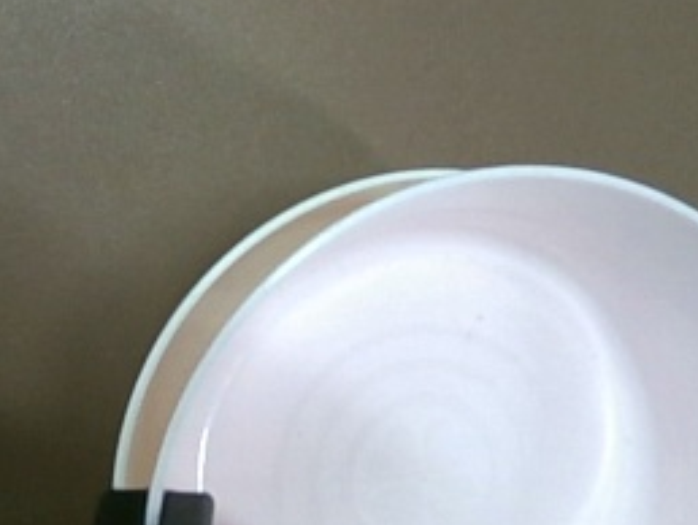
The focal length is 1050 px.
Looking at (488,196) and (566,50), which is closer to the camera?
(488,196)

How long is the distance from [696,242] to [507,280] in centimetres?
4.0

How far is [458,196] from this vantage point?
180 mm

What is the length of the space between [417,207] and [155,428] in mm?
61

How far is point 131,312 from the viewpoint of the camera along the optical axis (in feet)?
0.74

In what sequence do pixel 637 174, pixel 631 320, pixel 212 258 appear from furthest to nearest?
1. pixel 637 174
2. pixel 212 258
3. pixel 631 320

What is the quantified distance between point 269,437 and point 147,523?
0.06m

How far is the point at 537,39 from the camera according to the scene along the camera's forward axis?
244mm

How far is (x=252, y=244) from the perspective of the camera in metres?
0.21

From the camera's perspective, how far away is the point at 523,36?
0.795 ft

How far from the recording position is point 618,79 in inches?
9.90

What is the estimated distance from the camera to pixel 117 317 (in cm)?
22.3

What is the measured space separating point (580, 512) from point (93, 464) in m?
0.10

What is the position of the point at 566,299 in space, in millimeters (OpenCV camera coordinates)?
(41, 6, 207)

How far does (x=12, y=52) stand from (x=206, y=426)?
0.281ft

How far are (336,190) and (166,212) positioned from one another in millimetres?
37

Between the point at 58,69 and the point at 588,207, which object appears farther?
the point at 58,69

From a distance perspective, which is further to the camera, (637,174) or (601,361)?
(637,174)

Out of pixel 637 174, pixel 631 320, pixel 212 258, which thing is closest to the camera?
pixel 631 320

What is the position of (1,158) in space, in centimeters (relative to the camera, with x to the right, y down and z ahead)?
(-7.2, -2.1, 21.1)

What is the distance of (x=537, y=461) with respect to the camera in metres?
0.22

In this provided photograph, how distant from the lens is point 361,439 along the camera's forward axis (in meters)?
0.21

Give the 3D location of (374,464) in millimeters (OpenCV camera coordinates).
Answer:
(4, 39, 211)
